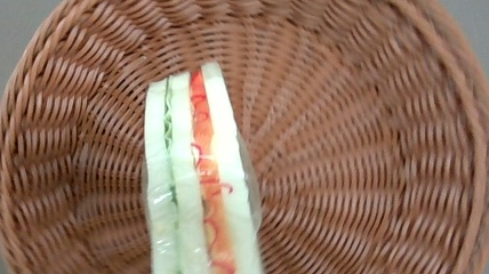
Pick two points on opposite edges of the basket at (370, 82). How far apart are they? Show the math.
Physical size ≈ 29.0 cm
Opposite edges: (4, 259), (486, 82)
Size in pixels = √((486 − 4)² + (259 − 82)²) = 513 px
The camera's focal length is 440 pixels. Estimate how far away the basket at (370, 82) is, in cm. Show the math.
Depth = focal length × physical size / size in pixels = 440 × 29.0 / 513 = 24.9 cm
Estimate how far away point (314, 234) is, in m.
0.300
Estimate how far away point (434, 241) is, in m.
0.267
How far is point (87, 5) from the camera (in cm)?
23.5
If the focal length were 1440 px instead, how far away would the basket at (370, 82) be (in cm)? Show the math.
Depth = focal length × physical size / size in pixels = 1440 × 29.0 / 513 = 81.4 cm
